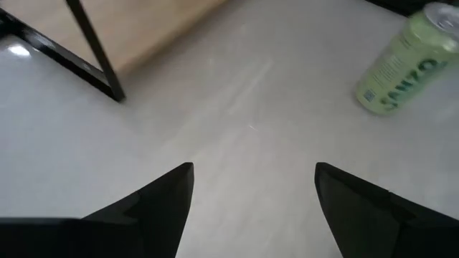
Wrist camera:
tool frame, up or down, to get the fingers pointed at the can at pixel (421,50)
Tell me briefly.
Go up.
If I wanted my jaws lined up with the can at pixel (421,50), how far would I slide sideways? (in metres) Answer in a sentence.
In the left-right direction, the can at pixel (421,50) is displaced from the claw by 0.177 m right.
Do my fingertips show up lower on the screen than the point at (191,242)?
No.
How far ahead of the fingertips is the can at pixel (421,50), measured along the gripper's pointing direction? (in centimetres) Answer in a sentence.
The along-axis distance from the fingertips to the can at pixel (421,50) works out to 14.5 cm.
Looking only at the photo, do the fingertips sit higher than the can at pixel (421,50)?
No.
